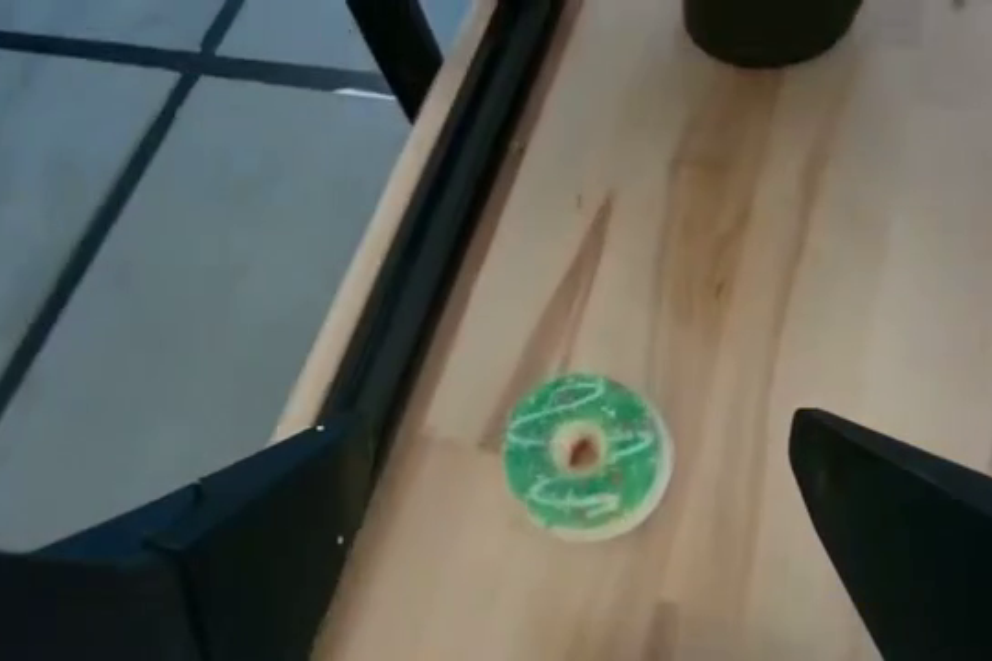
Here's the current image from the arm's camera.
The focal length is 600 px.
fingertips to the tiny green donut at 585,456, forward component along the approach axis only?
41 millimeters
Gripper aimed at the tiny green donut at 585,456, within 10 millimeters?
no
